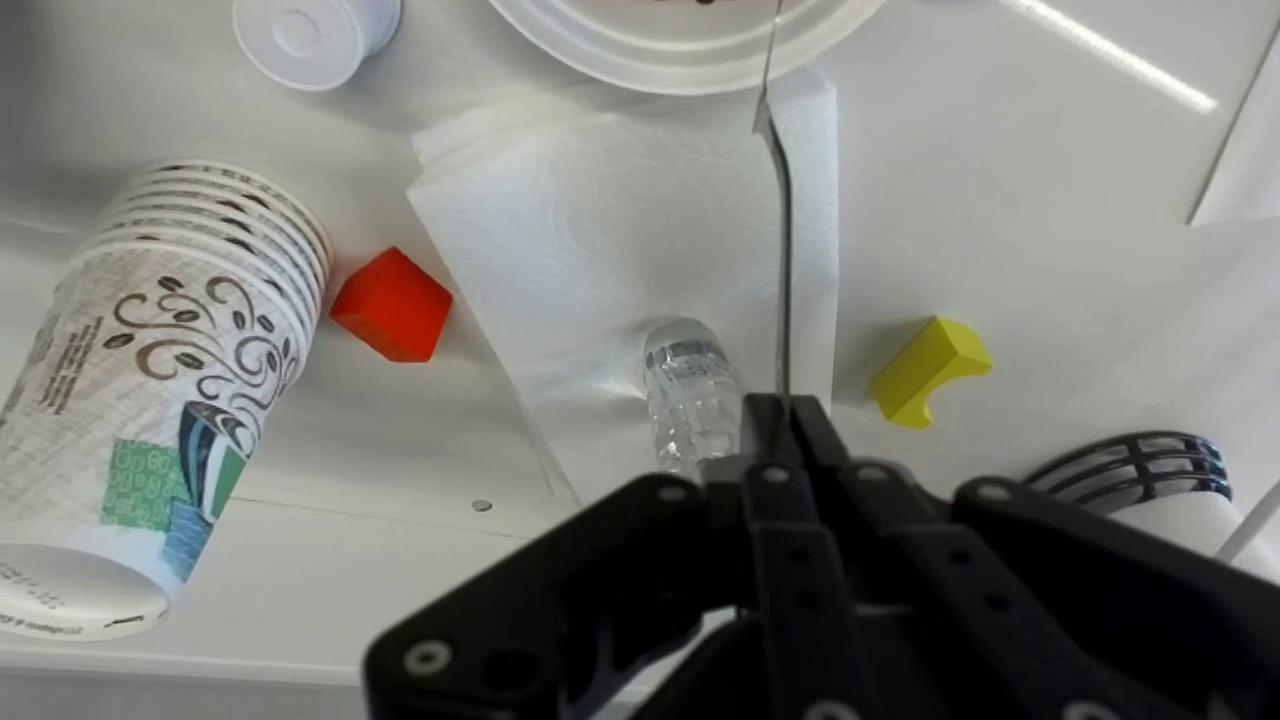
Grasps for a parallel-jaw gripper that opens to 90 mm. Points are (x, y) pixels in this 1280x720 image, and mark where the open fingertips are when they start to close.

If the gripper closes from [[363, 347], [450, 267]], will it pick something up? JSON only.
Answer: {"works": true}

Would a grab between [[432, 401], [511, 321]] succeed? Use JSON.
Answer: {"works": false, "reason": "misses"}

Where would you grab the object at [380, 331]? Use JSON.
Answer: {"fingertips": [[365, 352], [453, 265]]}

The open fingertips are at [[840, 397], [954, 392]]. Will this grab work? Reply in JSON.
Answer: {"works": true}

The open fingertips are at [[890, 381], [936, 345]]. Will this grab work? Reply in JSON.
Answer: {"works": false, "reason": "too_narrow"}

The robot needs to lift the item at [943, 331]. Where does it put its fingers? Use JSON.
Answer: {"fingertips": [[874, 410], [969, 316]]}

